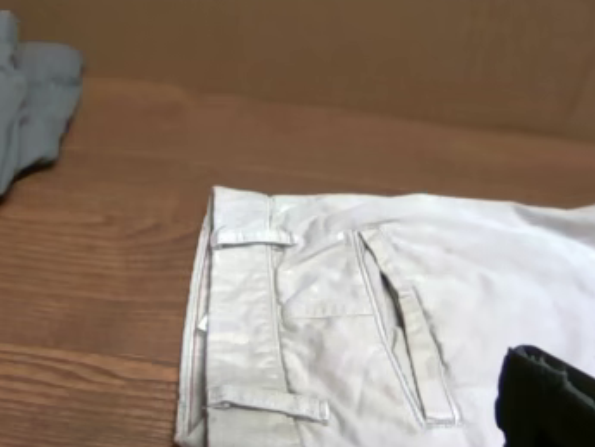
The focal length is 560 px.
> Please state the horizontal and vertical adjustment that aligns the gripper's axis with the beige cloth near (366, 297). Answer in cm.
right 7.4 centimeters, then down 13.3 centimeters
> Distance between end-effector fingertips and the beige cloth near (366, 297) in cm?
23.8 centimeters
